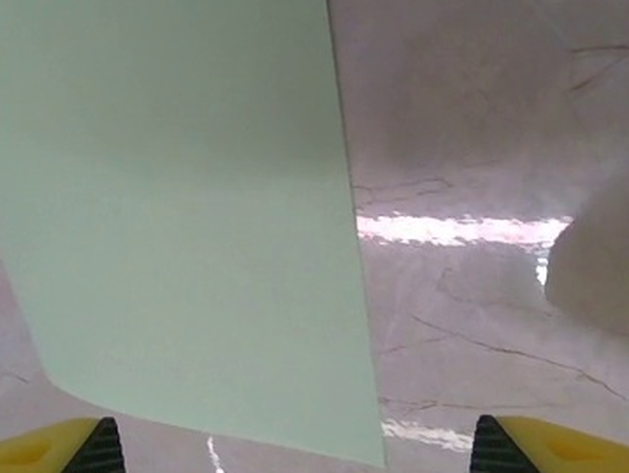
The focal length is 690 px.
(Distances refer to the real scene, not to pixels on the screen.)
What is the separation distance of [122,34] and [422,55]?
2.22 inches

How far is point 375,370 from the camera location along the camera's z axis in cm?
13.1

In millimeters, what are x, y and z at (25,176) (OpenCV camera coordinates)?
(-66, -14, 155)

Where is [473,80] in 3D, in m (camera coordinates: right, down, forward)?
(0.022, -0.022, 0.095)

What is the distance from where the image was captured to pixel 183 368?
0.160 meters

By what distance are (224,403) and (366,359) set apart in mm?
44

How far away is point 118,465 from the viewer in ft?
0.306

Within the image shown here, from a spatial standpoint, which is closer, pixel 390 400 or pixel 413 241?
pixel 413 241

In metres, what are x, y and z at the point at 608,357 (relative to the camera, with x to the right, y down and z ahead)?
(0.044, 0.018, 0.106)

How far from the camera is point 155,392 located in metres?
0.171

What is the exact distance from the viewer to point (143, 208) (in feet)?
0.460

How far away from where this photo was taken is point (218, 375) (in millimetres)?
155

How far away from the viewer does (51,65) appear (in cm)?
13.3

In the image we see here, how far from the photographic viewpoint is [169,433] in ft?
0.580

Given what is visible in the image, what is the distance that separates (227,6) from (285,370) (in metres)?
0.074

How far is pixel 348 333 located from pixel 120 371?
0.239ft

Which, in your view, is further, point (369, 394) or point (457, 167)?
point (369, 394)

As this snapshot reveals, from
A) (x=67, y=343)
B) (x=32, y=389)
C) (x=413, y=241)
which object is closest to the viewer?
(x=413, y=241)

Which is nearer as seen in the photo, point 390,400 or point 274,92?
point 274,92

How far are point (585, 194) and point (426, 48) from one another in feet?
0.097

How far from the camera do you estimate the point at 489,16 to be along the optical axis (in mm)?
90

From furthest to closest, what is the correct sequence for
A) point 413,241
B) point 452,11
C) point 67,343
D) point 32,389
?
point 32,389
point 67,343
point 413,241
point 452,11

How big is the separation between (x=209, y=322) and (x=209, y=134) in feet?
0.146
